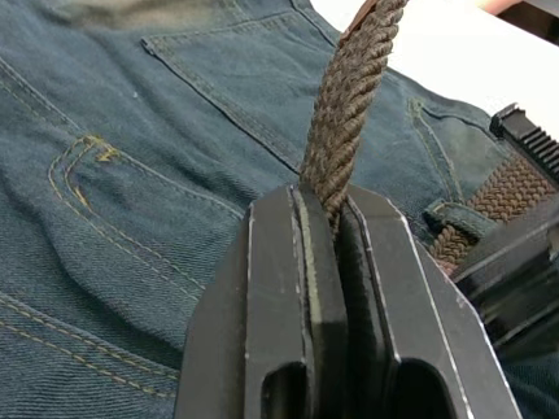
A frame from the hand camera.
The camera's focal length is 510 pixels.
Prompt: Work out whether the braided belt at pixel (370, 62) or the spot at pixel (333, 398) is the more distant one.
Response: braided belt at pixel (370, 62)

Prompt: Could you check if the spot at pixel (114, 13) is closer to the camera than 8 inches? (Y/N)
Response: N

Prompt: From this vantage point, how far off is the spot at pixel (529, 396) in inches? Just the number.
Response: 7.5

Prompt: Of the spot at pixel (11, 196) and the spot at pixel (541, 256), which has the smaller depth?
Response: spot at pixel (541, 256)

